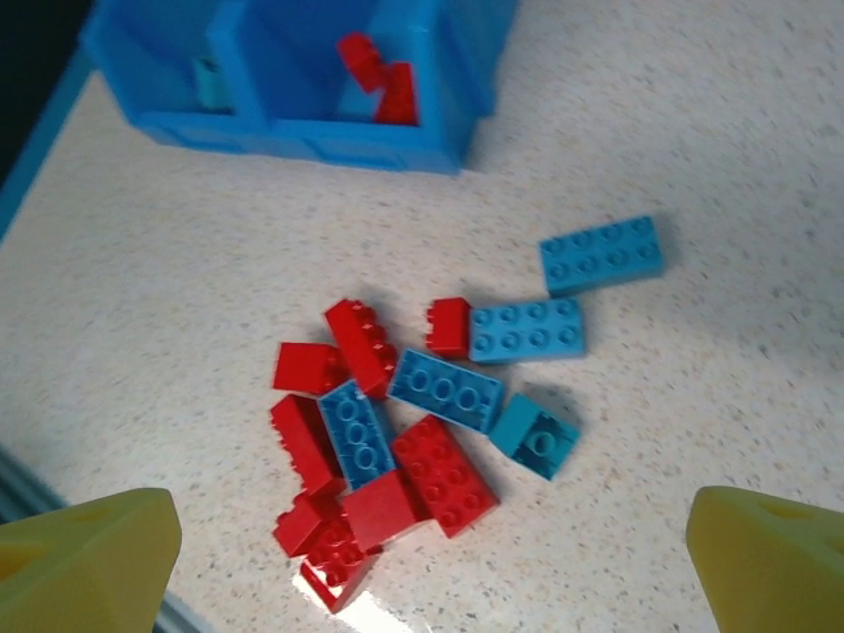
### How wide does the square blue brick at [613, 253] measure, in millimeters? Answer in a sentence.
A grasp on the square blue brick at [613, 253] requires a jaw opening of about 33 mm.

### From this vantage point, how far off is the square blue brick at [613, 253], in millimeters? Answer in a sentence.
Seen from the camera, the square blue brick at [613, 253] lies at a depth of 286 mm.

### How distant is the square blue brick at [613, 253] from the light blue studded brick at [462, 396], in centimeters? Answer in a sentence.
Going straight from the light blue studded brick at [462, 396] to the square blue brick at [613, 253] covers 11.7 cm.

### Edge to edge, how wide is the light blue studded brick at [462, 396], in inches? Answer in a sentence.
The estimated width of the light blue studded brick at [462, 396] is 1.2 in.

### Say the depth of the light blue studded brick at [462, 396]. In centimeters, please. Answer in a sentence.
The depth of the light blue studded brick at [462, 396] is 29.9 cm.

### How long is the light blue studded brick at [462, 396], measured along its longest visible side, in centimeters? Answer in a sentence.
At its longest, the light blue studded brick at [462, 396] measures roughly 6.7 cm.

